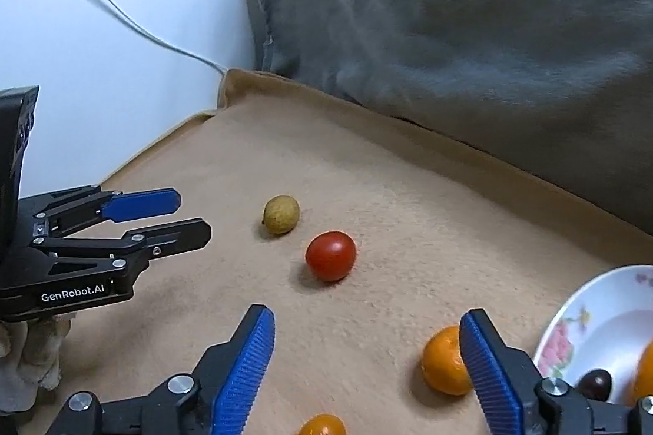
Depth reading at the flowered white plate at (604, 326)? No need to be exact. 17 centimeters
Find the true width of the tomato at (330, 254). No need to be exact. 3 centimeters
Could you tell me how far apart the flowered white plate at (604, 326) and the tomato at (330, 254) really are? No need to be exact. 17 centimeters
